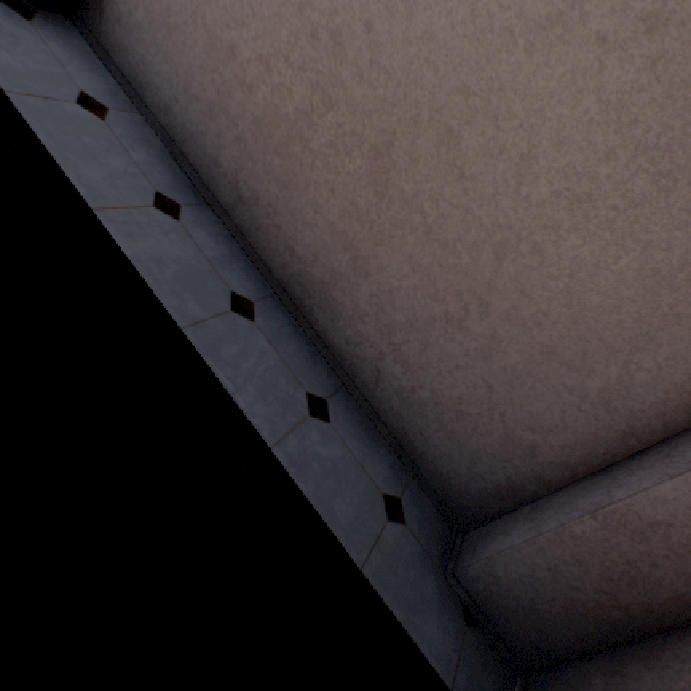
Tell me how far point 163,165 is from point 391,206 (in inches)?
59.4

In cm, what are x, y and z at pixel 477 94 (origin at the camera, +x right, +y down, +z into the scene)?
(69, -131, 260)

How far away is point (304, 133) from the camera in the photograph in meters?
3.04

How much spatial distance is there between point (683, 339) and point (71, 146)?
132 inches

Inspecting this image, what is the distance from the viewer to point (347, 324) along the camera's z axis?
129 inches

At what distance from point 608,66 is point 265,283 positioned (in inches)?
89.1

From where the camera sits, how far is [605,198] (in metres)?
2.50

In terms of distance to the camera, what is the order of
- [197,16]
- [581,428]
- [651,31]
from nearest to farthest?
[651,31], [581,428], [197,16]

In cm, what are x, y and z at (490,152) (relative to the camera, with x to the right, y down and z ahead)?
(78, -103, 265)

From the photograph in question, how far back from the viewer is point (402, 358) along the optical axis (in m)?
3.19

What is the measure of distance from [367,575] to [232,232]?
2250 millimetres

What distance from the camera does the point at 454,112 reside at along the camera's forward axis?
2671 millimetres

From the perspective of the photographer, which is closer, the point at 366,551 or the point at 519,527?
the point at 366,551

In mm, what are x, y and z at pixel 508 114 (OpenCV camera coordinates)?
(844, -1197, 2567)

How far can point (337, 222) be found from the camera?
311 centimetres

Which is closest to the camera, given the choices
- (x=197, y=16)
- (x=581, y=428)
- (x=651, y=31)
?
(x=651, y=31)

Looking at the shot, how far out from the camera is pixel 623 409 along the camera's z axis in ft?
9.01

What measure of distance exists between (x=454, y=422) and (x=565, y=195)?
147 cm

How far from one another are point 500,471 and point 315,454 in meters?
1.19

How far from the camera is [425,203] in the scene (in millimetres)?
2867

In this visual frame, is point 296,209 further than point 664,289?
Yes

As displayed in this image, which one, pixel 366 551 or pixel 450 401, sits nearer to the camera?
pixel 366 551

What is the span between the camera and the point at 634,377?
2680 mm
